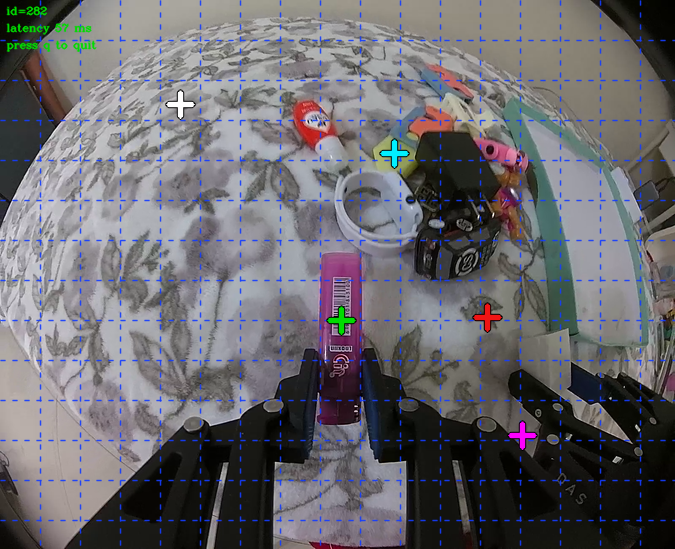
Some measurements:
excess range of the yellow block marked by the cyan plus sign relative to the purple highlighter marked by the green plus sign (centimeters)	5.4
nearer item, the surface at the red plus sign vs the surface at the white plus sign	surface at the red plus sign
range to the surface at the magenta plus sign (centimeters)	13.3
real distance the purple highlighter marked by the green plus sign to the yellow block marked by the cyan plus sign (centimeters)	13.3
